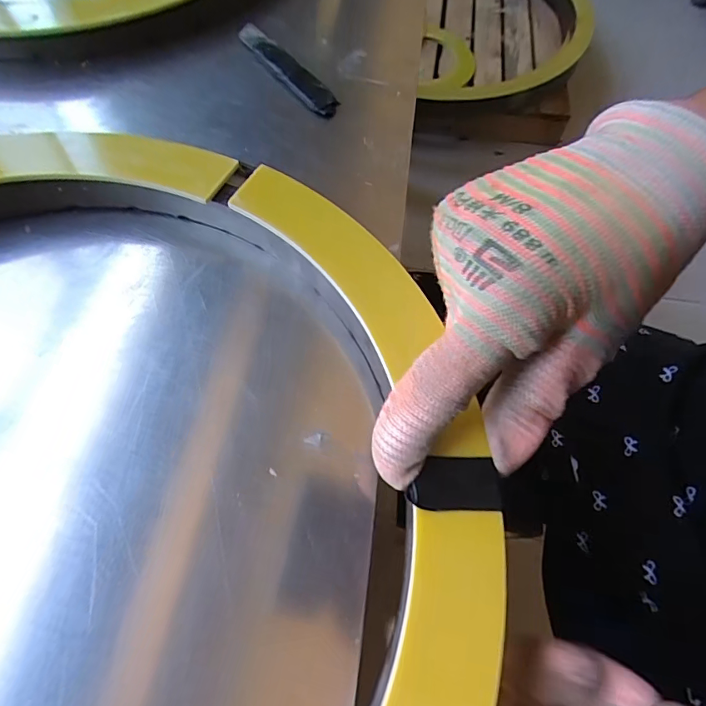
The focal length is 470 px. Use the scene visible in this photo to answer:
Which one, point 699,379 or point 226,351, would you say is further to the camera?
point 699,379

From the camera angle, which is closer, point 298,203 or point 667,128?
point 667,128

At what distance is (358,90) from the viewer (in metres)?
0.296

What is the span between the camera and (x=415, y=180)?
1.345m

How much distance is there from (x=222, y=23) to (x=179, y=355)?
26.6 cm

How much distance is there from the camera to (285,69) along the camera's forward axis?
30.3 centimetres

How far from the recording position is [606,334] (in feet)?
0.517

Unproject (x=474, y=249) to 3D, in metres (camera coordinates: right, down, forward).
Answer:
(0.039, -0.034, 0.151)

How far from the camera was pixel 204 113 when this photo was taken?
289 mm

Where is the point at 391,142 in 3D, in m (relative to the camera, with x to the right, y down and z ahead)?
(0.023, -0.124, 0.275)

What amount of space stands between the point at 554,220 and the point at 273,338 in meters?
0.127

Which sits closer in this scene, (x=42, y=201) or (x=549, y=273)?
(x=549, y=273)

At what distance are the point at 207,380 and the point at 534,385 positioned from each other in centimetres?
13.3

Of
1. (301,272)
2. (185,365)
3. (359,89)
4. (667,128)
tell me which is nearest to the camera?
(667,128)

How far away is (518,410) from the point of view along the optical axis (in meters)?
0.167

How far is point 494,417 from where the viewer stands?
0.169 metres

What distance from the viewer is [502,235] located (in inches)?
5.78

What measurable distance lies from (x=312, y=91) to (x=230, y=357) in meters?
0.187

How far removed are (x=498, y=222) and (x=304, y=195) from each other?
10.6 cm

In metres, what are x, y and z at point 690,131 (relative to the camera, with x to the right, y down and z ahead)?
(0.112, -0.073, 0.155)

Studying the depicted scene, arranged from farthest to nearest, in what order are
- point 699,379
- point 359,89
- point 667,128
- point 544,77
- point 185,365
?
1. point 544,77
2. point 699,379
3. point 359,89
4. point 185,365
5. point 667,128

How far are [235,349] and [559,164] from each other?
0.149m

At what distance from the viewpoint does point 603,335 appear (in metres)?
0.158
